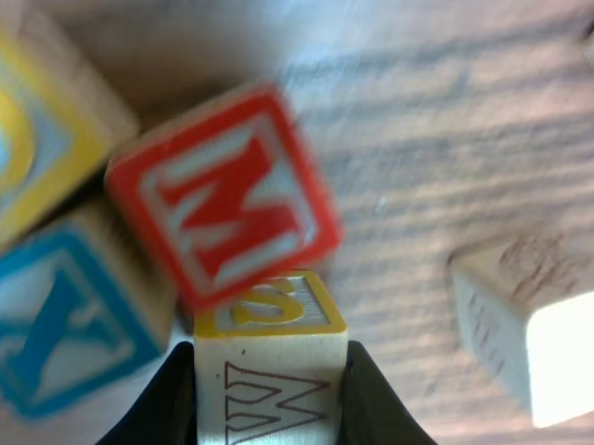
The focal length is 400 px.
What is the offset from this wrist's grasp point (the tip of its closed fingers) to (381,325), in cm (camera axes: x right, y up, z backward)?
(3.3, 0.5, -2.0)

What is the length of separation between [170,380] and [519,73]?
4.10 inches

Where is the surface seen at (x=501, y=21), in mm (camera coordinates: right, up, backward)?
(47, 46, -96)

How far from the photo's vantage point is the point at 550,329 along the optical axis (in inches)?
3.41

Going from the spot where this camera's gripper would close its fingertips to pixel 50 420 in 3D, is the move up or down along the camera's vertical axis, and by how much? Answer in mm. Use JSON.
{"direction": "down", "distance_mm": 21}

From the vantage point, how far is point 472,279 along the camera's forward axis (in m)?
0.10

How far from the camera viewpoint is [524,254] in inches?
4.10

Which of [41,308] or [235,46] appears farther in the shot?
[235,46]

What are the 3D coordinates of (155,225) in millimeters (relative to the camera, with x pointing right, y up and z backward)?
(-23, 0, -63)

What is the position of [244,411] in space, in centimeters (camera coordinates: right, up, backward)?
(-1.0, -3.7, -7.8)

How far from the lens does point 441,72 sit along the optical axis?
97 mm

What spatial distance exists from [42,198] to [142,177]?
0.62 inches

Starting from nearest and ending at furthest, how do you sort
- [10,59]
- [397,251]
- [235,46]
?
[10,59]
[235,46]
[397,251]

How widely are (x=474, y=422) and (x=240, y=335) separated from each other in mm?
99

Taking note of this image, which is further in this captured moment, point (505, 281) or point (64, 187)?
point (505, 281)

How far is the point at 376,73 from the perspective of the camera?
94mm

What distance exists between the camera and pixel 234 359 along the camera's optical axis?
75 mm

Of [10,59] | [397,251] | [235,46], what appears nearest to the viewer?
[10,59]

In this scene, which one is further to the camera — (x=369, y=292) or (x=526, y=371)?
(x=369, y=292)

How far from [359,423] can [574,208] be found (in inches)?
3.48

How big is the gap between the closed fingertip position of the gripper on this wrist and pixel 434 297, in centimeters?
5.3

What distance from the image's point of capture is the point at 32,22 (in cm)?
7.7

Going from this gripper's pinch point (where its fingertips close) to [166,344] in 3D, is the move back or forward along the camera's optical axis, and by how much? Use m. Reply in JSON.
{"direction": "back", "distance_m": 0.023}

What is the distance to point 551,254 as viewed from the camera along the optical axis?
0.10 m

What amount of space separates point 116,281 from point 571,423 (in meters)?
0.15

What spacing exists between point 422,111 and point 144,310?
7.7cm

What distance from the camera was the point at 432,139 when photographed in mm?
101
